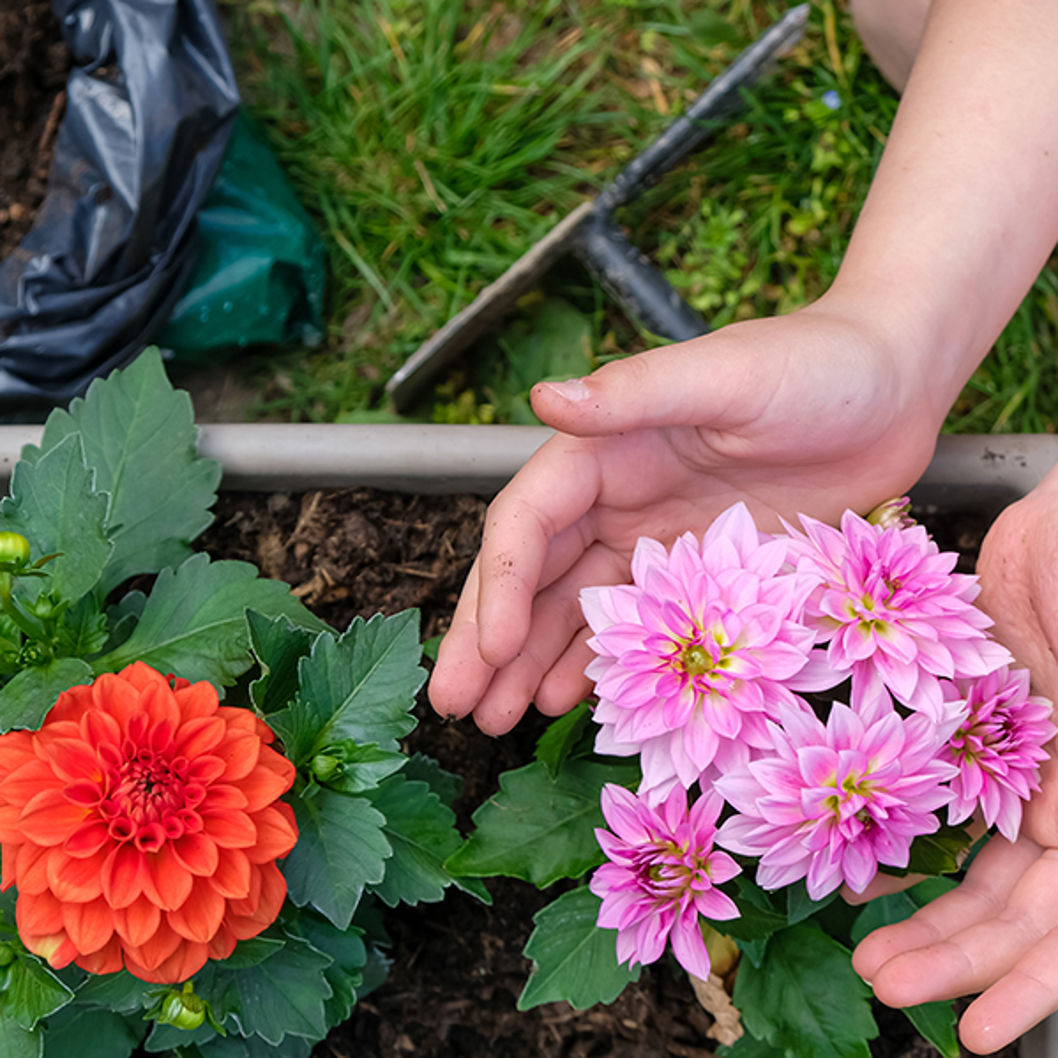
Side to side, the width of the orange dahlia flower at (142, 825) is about 79 millimetres.
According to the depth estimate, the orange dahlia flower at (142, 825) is 370 millimetres from the camera.
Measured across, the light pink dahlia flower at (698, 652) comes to 67 millimetres.
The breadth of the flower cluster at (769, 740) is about 126 millimetres.
